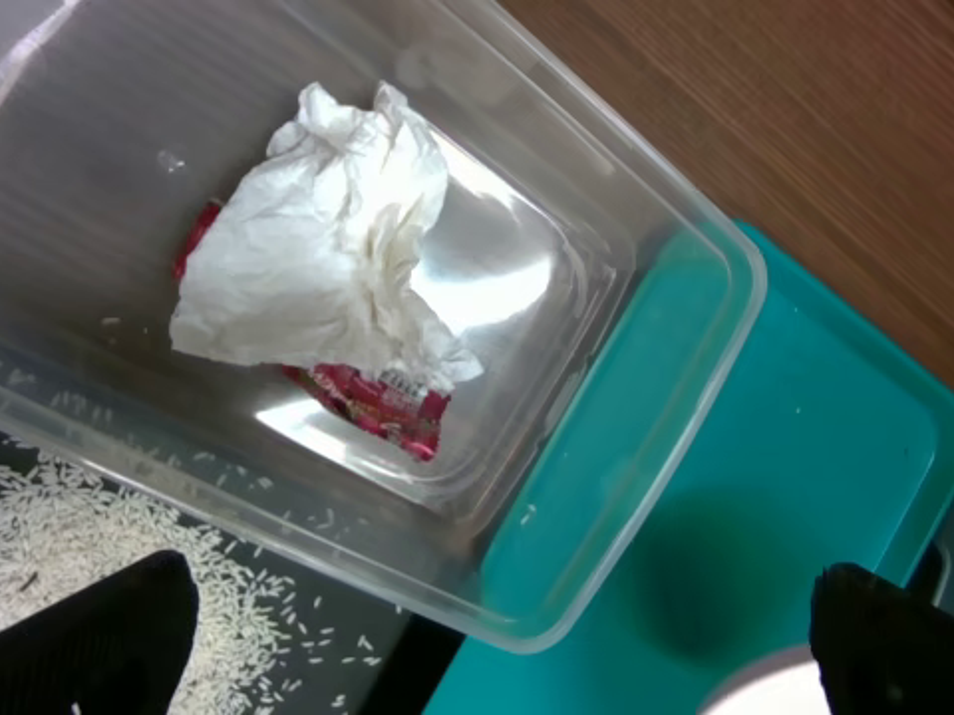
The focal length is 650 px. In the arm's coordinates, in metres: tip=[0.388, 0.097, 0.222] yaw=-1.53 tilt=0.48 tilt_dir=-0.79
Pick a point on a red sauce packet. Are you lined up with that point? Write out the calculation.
Red sauce packet: at (388, 406)
Going straight down, the gripper lands at: (348, 382)
Gap right in the image ≈ 0.017 m
Gap up in the image ≈ -0.013 m
Image right, in the arm's axes = (cos(yaw), sin(yaw)) = (cos(-1.53), sin(-1.53)) = (0.041, -0.999)
Image up, in the arm's axes = (-sin(yaw), cos(yaw)) = (0.999, 0.041)
Move = gap right × image right + gap up × image up = 0.017 × (0.041, -0.999) + (-0.013) × (0.999, 0.041) = (-0.012, -0.018) m
Target = tip + move = (0.388, 0.097) + (-0.012, -0.018) = (0.376, 0.079) m
Distance to move = √((-0.012)² + (-0.018)²) = 0.022 m
Lined up (within 0.02 m)? 0.022 ≥ 0.02, so no
